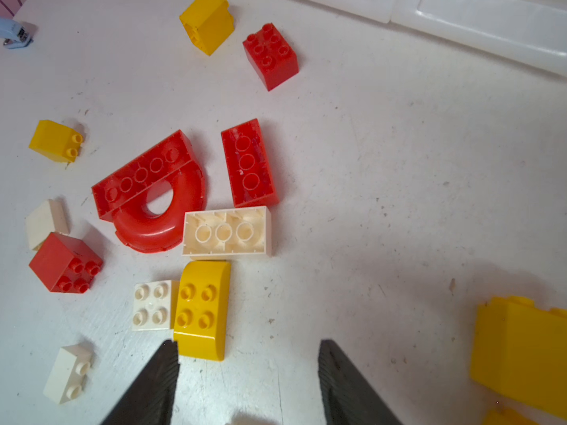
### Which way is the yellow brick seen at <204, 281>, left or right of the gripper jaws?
Left.

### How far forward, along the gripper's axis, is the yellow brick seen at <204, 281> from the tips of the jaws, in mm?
About 87mm.

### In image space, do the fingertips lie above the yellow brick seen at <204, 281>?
No.

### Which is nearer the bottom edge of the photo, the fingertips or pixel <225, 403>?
Pixel <225, 403>.

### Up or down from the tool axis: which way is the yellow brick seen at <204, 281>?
Down.

